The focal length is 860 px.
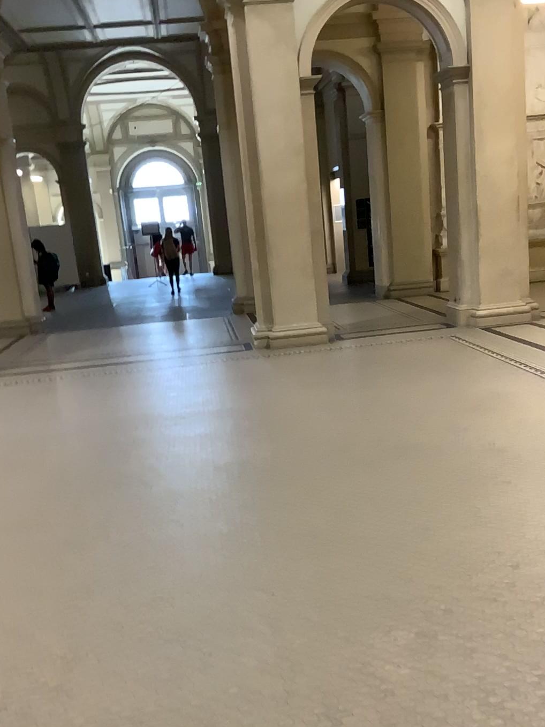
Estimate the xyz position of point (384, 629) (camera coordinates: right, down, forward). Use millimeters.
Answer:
(420, 996, 3147)

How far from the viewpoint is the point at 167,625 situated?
132 inches

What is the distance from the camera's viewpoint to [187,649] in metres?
3.14

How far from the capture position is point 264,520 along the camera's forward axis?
4434mm

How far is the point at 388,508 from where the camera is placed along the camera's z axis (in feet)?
14.6

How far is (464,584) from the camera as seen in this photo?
3460 millimetres

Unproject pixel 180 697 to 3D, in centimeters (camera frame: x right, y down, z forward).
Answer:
(-31, 112, 282)

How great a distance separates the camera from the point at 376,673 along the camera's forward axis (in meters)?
2.84

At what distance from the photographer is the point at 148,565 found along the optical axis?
13.1ft

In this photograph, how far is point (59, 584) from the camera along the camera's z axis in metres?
3.85

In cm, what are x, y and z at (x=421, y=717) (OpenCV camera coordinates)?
(46, 109, 257)

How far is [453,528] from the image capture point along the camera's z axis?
4.08 meters
